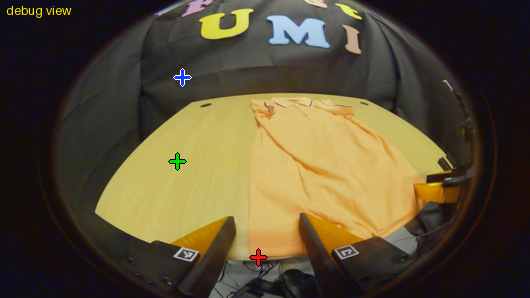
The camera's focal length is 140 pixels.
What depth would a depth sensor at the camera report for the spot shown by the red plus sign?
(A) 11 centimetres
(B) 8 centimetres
(A)
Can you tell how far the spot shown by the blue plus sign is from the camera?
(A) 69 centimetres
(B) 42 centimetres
(A)
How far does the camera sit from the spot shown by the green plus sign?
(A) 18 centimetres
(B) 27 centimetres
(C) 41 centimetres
(B)
